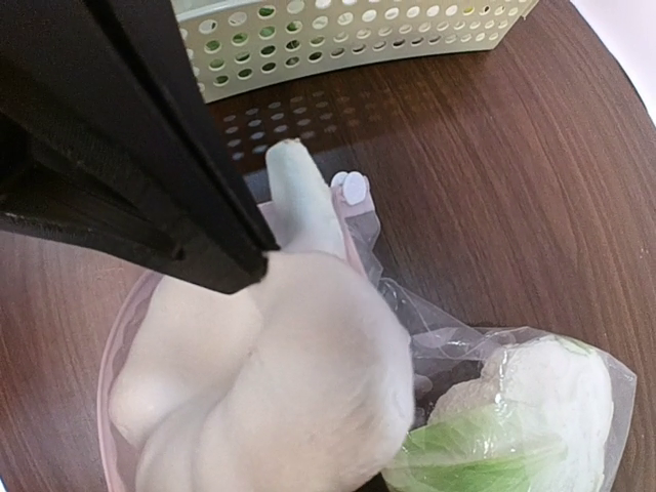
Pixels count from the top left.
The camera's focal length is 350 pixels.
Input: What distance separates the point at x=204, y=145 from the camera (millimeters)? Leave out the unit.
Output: 55
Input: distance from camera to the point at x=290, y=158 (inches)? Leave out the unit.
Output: 3.7
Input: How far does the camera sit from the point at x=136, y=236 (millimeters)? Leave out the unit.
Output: 62
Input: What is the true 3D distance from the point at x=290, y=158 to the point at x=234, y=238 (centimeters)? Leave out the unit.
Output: 4.0
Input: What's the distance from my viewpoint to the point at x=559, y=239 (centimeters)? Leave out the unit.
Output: 21.2
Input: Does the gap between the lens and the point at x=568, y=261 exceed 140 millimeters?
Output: Yes
